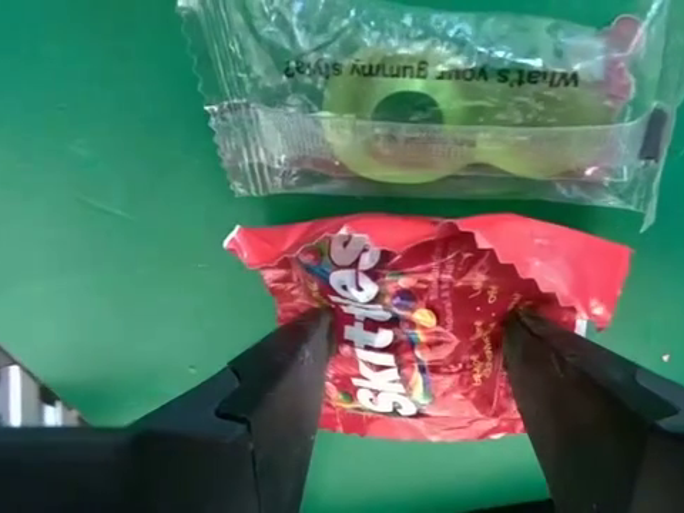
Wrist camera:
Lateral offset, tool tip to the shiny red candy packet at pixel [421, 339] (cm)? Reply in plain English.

0.3 cm to the left, roughly.

